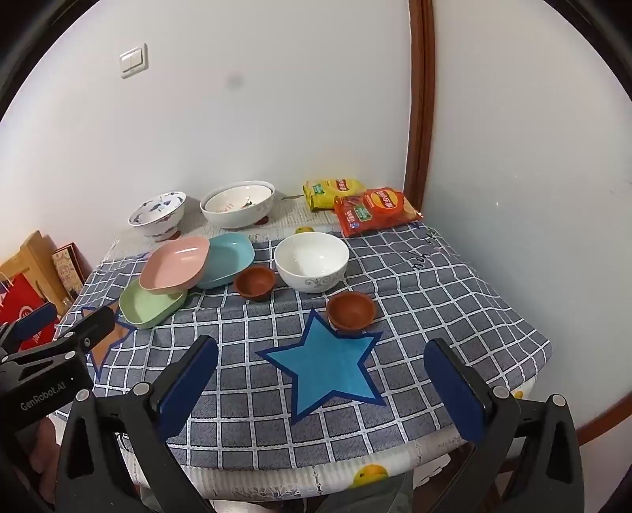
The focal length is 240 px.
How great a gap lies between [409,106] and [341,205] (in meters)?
0.426

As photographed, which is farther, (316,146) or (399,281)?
(316,146)

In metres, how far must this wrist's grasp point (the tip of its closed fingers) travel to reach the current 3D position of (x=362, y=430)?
0.191

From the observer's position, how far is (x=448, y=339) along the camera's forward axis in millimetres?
322

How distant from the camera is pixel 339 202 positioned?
0.552 metres

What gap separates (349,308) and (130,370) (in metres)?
0.372

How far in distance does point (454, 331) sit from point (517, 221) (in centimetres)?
29.2

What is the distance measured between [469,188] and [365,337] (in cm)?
47.6

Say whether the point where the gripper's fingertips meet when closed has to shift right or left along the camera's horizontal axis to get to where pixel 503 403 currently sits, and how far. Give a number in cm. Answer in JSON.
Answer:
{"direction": "right", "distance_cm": 6.0}

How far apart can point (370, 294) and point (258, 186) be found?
1.462 feet

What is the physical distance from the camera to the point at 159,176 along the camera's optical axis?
0.568 metres

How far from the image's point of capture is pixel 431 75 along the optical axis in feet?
1.559

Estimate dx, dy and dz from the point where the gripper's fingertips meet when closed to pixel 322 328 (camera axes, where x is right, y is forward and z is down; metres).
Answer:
(0.000, 0.222, 0.052)

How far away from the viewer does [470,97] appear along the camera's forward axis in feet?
1.309

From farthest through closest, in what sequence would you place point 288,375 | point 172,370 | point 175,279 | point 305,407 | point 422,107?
1. point 422,107
2. point 175,279
3. point 288,375
4. point 305,407
5. point 172,370

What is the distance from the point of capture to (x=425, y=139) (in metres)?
0.617

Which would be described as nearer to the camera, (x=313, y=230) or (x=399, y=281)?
(x=399, y=281)

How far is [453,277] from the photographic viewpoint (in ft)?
1.381

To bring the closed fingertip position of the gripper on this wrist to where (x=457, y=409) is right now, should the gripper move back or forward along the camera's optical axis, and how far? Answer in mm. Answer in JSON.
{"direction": "back", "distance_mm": 59}

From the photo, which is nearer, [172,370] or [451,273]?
[172,370]

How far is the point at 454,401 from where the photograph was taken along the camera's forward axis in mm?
74

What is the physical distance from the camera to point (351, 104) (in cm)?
57.4

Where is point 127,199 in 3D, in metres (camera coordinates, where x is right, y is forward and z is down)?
(-0.616, 0.569, -0.221)

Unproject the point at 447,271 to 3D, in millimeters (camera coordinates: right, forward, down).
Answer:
(243, 425, 5)

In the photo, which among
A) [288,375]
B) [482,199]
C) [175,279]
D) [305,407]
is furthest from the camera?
[482,199]

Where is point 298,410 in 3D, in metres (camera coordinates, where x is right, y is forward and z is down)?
(-0.028, 0.258, 0.172)

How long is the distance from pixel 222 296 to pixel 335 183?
425 mm
